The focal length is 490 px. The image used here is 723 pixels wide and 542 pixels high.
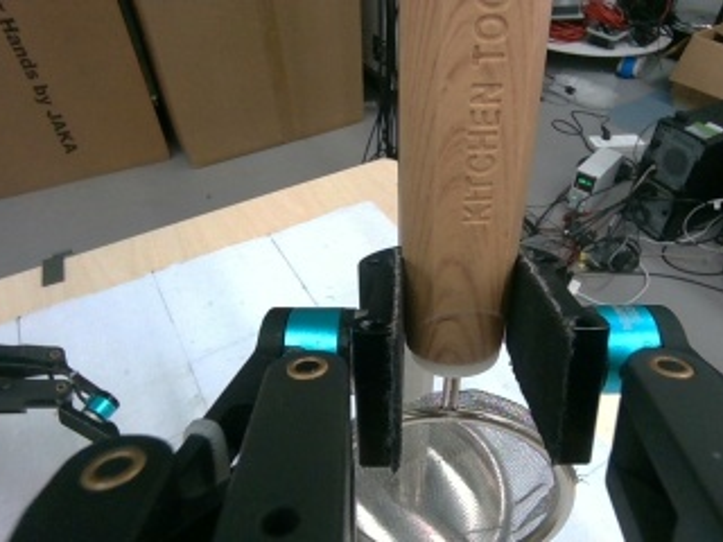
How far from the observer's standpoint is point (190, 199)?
178.7 centimetres

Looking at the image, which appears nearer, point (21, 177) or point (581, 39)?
point (21, 177)

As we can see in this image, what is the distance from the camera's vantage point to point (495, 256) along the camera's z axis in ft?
0.285

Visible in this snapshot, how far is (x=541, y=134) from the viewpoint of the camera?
2.090 meters

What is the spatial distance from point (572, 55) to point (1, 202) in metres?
2.809

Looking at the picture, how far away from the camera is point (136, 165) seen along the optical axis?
1.911 meters

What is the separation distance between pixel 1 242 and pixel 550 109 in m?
2.218

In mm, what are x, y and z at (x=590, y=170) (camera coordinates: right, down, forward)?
(766, -336, 1574)

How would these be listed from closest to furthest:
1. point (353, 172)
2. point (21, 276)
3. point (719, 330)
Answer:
point (21, 276) < point (353, 172) < point (719, 330)

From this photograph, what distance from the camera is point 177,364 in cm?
44.9

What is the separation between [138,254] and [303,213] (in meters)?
0.195

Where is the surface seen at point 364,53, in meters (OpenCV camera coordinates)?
(0.019, -0.981, 2.209)

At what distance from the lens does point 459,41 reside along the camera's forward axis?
0.238ft

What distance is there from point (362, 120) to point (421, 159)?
2.181 meters

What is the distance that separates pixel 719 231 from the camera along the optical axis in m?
1.486

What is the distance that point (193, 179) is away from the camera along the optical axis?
1.879 metres

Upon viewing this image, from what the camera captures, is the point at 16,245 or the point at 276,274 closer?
the point at 276,274

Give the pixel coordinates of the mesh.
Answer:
(471, 475)
